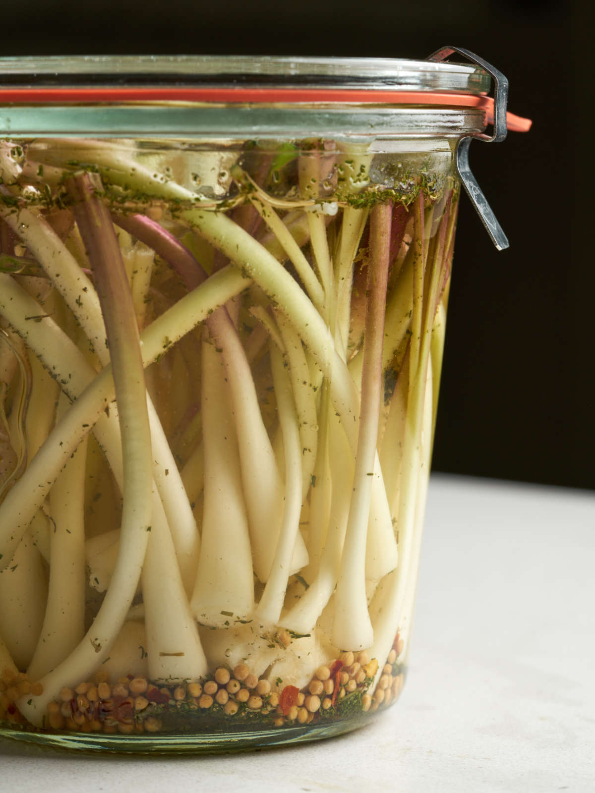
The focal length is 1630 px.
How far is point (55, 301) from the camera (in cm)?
23.2
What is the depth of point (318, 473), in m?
0.24
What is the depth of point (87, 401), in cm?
23.0
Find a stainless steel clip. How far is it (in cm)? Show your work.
Position in the image: (487, 139)
Opposite edges: (473, 53), (498, 250)
Size in pixels = √((498 − 473)² + (250 − 53)²) = 199 px
Actual size ≈ 3.1 cm
Distance from the camera = focal length × actual size ÷ size in pixels = 1630 × 3.1 ÷ 199 = 25.4 cm
